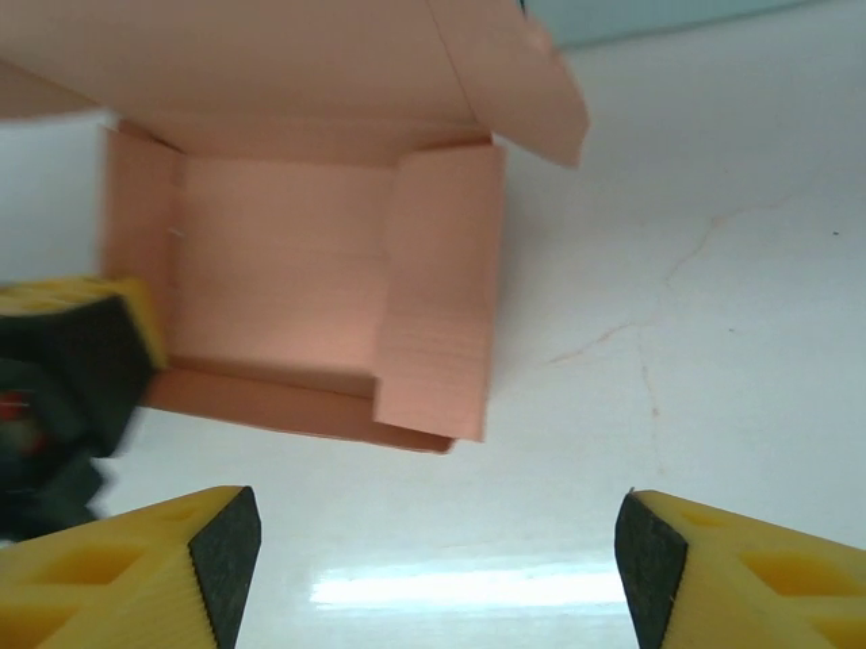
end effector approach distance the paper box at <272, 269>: 15.4 centimetres
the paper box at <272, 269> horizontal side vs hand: left
